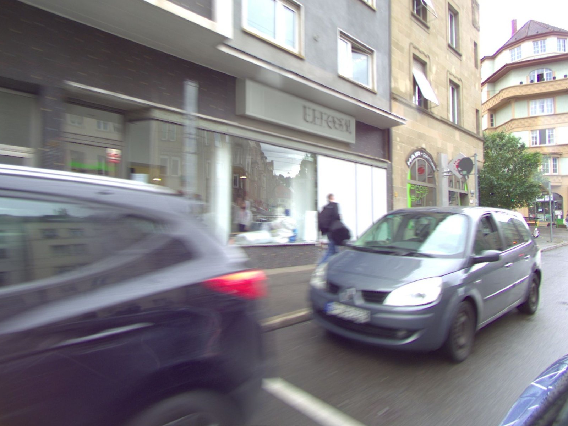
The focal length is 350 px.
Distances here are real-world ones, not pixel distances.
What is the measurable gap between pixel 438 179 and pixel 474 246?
10.9 meters

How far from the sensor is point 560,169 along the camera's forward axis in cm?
3896

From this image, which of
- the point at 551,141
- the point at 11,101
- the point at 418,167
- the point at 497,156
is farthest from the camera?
the point at 551,141

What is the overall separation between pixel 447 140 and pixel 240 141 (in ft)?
34.6

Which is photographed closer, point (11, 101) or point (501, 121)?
point (11, 101)

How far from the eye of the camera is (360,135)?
1149cm

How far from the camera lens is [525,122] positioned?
132 feet

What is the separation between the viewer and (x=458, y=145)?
16.7 meters

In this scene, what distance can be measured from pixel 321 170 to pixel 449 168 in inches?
319

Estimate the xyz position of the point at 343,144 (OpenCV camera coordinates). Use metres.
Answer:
(1.81, -2.02, 10.86)

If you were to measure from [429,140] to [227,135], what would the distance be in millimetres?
9918

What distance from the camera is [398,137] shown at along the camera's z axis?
12827 mm

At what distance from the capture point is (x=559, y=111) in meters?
38.9

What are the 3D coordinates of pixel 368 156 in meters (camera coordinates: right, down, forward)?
(2.67, -1.74, 11.40)

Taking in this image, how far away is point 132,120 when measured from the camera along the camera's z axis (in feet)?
21.6

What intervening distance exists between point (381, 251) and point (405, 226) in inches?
63.8

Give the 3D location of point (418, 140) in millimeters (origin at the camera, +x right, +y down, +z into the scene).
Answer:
(5126, -2679, 13922)

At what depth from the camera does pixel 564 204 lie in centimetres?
3883

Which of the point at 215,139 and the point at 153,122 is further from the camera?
the point at 215,139

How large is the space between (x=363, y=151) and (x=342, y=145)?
1.13m

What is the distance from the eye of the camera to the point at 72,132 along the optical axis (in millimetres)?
5911

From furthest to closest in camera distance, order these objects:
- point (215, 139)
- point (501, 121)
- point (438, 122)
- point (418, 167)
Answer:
point (501, 121)
point (438, 122)
point (418, 167)
point (215, 139)

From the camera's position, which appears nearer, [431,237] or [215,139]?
[431,237]
